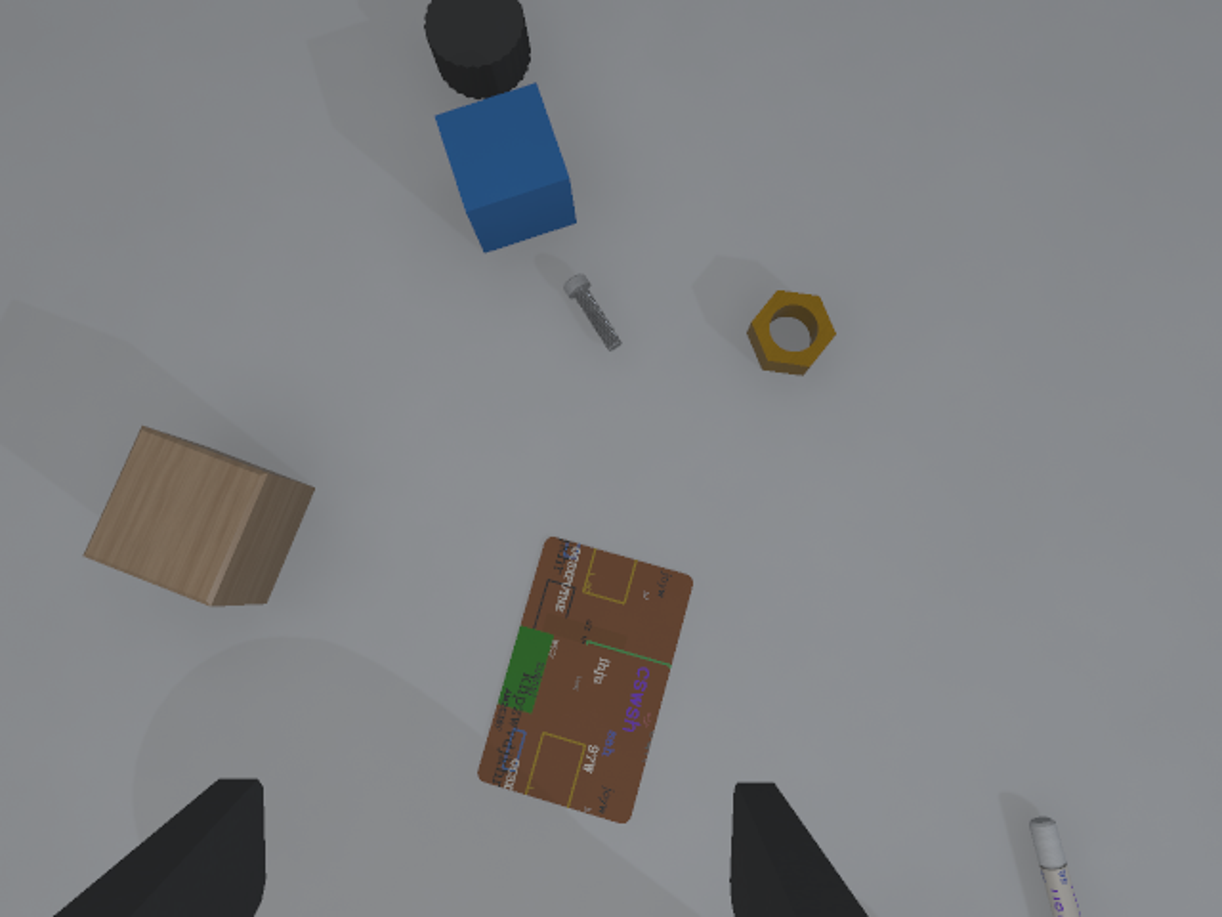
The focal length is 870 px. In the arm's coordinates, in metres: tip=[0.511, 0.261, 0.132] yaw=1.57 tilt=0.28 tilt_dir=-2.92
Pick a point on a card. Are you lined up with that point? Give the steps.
Card: pixel (587, 679)
Where the gripper would land: (580, 685)
Offset right in the image ~ 0.002 m
Offset up in the image ~ 0.002 m
Image right, in the arm's axes = (cos(yaw), sin(yaw)) = (cos(1.57), sin(1.57)) = (0.001, 1.000)
Image up, in the arm's axes = (-sin(yaw), cos(yaw)) = (-1.000, 0.001)
Move = offset right * image right + offset up * image up = 0.002 * (0.001, 1.000) + 0.002 * (-1.000, 0.001) = (-0.002, 0.002) m
Target = tip + move = (0.511, 0.261) + (-0.002, 0.002) = (0.509, 0.263) m
Length of the move = sqrt((-0.002)**2 + 0.002**2) = 0.003 m
Lined up (within 0.02 m)? 0.003 < 0.02, so yes
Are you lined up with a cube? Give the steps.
Cube: pixel (199, 522)
Where the gripper would land: (580, 685)
Offset right in the image ~ -0.116 m
Offset up in the image ~ 0.051 m
Image right, in the arm's axes = (cos(yaw), sin(yaw)) = (cos(1.57), sin(1.57)) = (0.001, 1.000)
Image up, in the arm's axes = (-sin(yaw), cos(yaw)) = (-1.000, 0.001)
Move = offset right * image right + offset up * image up = -0.116 * (0.001, 1.000) + 0.051 * (-1.000, 0.001) = (-0.051, -0.116) m
Target = tip + move = (0.511, 0.261) + (-0.051, -0.116) = (0.460, 0.145) m
Length of the move = sqrt((-0.051)**2 + (-0.116)**2) = 0.127 m
Lined up (within 0.02 m)? 0.127 >= 0.02, so no
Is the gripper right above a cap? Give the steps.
Cap: pixel (478, 44)
Where the gripper would land: (580, 685)
Offset right in the image ~ -0.041 m
Offset up in the image ~ 0.225 m
Image right, in the arm's axes = (cos(yaw), sin(yaw)) = (cos(1.57), sin(1.57)) = (0.001, 1.000)
Image up, in the arm's axes = (-sin(yaw), cos(yaw)) = (-1.000, 0.001)
Move = offset right * image right + offset up * image up = -0.041 * (0.001, 1.000) + 0.225 * (-1.000, 0.001) = (-0.225, -0.041) m
Target = tip + move = (0.511, 0.261) + (-0.225, -0.041) = (0.286, 0.220) m
Length of the move = sqrt((-0.225)**2 + (-0.041)**2) = 0.229 m
Lined up (within 0.02 m)? 0.229 >= 0.02, so no
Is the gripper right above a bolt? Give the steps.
Bolt: pixel (592, 310)
Where the gripper would land: (580, 685)
Offset right in the image ~ 0.002 m
Offset up in the image ~ 0.131 m
Image right, in the arm's axes = (cos(yaw), sin(yaw)) = (cos(1.57), sin(1.57)) = (0.001, 1.000)
Image up, in the arm's axes = (-sin(yaw), cos(yaw)) = (-1.000, 0.001)
Move = offset right * image right + offset up * image up = 0.002 * (0.001, 1.000) + 0.131 * (-1.000, 0.001) = (-0.131, 0.002) m
Target = tip + move = (0.511, 0.261) + (-0.131, 0.002) = (0.380, 0.263) m
Length of the move = sqrt((-0.131)**2 + 0.002**2) = 0.131 m
Lined up (within 0.02 m)? 0.131 >= 0.02, so no
